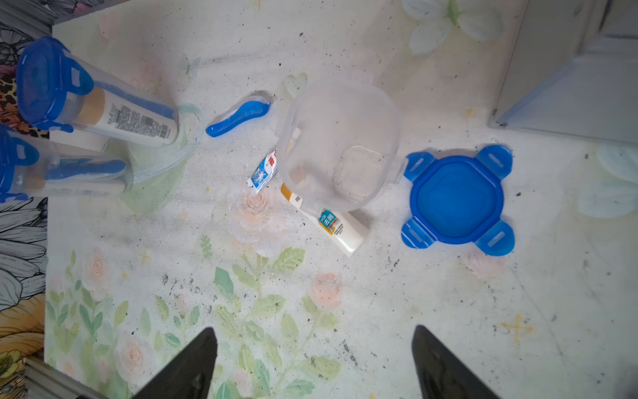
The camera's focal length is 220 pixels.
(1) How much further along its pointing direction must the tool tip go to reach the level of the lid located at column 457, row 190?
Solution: Approx. 158 mm.
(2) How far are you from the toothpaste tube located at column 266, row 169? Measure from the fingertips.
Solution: Approx. 243 mm.
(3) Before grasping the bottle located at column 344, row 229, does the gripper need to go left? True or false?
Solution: False.
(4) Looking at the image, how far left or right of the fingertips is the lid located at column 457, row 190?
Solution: Right by 151 mm.
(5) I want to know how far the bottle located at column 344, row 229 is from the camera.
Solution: Approx. 256 mm.
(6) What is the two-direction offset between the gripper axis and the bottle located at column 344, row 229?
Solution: Right by 34 mm, down by 47 mm.
